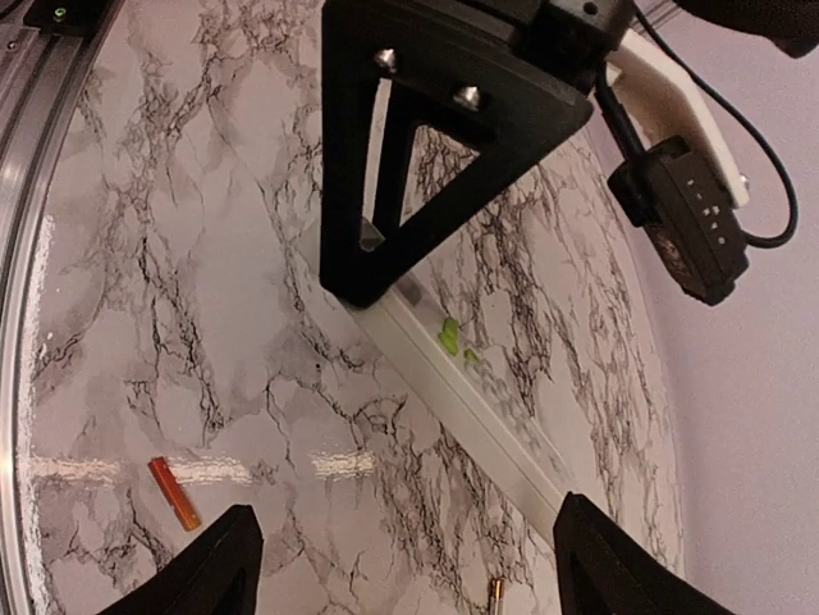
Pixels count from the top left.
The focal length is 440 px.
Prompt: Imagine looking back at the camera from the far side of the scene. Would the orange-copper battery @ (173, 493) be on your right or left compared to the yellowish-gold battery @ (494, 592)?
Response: Right

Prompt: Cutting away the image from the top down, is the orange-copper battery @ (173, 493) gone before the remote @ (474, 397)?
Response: No

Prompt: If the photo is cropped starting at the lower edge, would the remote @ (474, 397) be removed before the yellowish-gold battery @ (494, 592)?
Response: No

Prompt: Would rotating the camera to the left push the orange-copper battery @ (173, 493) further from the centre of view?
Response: No

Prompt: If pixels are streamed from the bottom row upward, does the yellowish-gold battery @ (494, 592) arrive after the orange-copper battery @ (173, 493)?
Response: No

